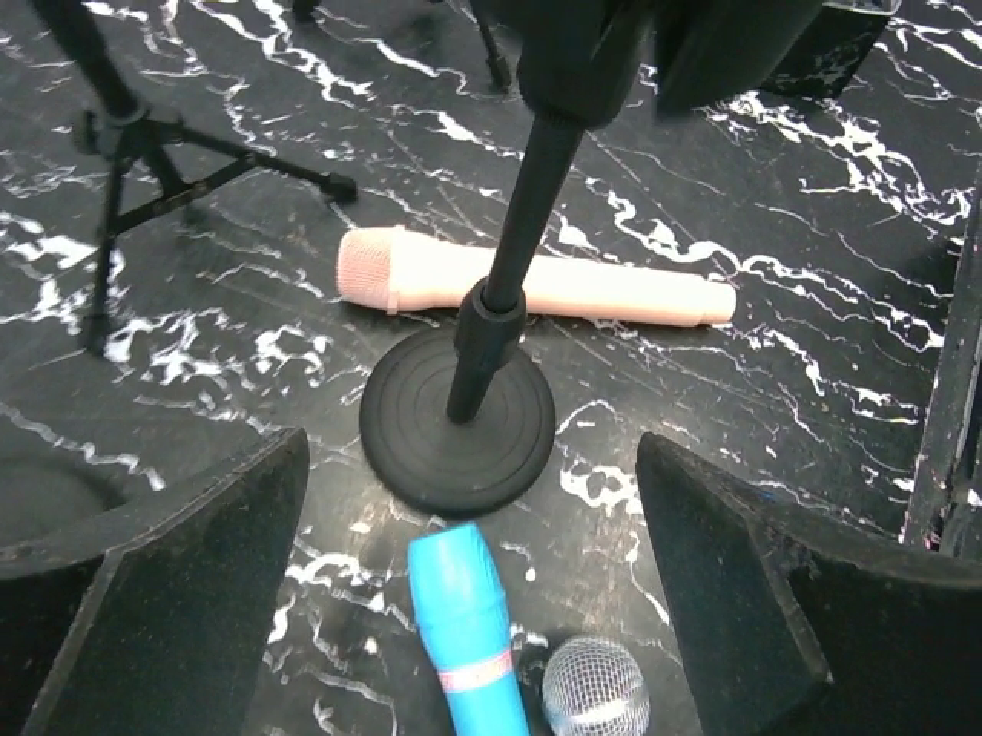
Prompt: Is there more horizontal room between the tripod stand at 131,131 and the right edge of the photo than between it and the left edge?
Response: Yes

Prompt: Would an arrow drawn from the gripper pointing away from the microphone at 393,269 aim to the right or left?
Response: Right

